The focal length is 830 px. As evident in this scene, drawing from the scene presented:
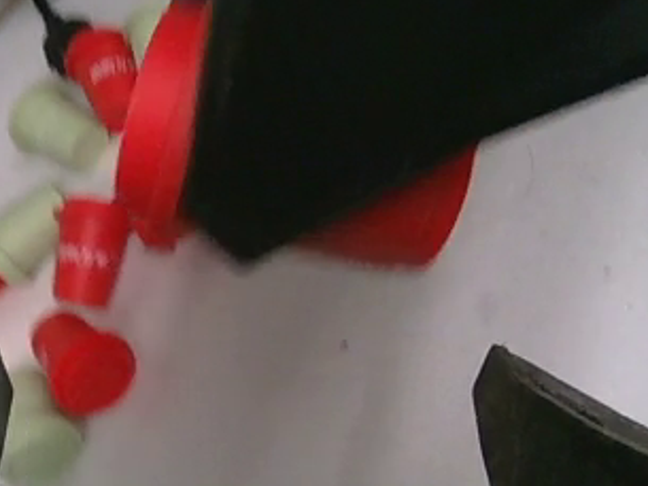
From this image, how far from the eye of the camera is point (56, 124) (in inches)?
14.71

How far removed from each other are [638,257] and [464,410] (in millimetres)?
69

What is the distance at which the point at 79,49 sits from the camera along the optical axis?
374 millimetres

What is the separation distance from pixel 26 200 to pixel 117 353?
0.311 feet

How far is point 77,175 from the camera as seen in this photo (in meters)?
0.388

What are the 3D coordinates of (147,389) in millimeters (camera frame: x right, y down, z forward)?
(-71, 59, 325)

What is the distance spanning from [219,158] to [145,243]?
24.4 cm

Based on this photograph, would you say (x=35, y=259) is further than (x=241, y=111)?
Yes

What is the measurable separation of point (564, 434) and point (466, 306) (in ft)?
0.548

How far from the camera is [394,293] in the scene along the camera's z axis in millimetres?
297

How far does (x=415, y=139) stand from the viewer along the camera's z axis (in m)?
0.095

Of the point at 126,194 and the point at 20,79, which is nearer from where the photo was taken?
the point at 126,194

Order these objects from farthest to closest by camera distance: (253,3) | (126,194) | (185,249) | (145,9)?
(145,9) > (185,249) > (126,194) > (253,3)

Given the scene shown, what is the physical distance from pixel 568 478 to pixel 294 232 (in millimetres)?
50

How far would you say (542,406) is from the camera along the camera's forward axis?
4.91 inches

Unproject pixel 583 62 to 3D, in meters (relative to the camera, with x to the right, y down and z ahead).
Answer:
(0.026, -0.018, 0.089)

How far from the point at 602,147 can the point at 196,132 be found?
0.709 ft

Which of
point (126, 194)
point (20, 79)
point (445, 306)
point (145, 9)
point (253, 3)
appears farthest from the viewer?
point (20, 79)

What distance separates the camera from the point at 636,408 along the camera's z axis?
250 mm

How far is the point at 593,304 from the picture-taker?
0.266 meters

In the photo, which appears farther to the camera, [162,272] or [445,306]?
[162,272]

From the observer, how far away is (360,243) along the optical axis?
11.5 centimetres

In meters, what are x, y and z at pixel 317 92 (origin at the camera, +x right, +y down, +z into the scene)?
(-0.001, -0.016, 0.091)
